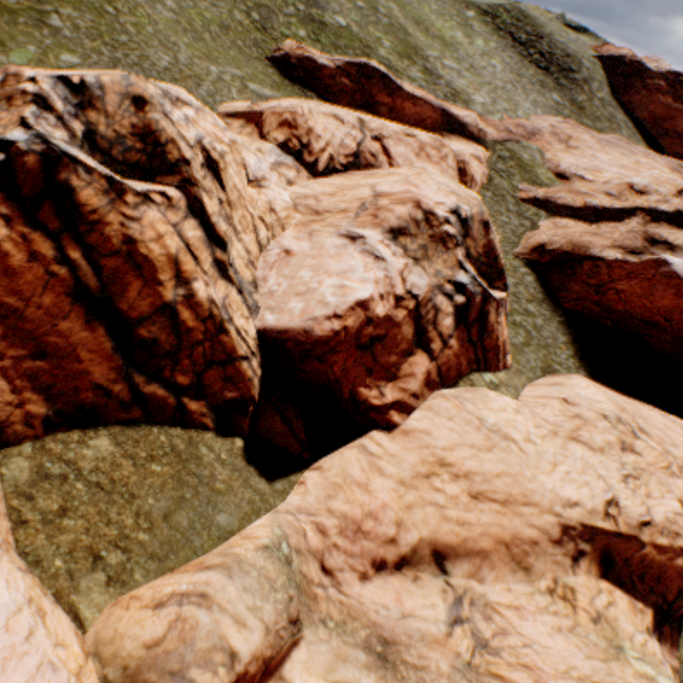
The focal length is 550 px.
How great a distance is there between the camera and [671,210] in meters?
43.8

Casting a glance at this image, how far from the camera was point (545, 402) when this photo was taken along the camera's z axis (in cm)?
2687

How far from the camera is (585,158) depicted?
168 ft

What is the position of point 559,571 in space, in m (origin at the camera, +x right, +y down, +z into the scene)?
(7.51, 8.09, 20.92)

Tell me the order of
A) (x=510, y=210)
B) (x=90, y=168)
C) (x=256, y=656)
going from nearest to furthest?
(x=256, y=656) < (x=90, y=168) < (x=510, y=210)

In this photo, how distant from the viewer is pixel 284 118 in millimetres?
29522

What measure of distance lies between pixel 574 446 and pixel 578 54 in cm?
6110

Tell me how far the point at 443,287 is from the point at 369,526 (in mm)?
10582

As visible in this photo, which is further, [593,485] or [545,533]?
[593,485]

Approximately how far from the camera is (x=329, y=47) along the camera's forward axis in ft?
143

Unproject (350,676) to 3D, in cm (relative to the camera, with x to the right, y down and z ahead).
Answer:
(14, 911, 1542)

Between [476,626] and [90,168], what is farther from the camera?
[476,626]

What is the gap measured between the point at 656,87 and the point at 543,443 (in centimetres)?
6429

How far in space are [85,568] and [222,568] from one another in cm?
373

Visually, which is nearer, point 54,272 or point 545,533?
point 54,272

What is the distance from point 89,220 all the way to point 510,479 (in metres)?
17.5

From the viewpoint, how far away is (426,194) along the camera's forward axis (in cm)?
2675

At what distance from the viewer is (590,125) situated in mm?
61640

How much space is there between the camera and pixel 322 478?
771 inches

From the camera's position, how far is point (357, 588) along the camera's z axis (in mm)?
17724

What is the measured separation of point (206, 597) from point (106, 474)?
16.1 feet

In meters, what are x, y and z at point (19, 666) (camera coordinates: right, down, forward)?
(-7.04, 7.10, 11.41)

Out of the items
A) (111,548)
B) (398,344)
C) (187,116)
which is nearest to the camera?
(111,548)
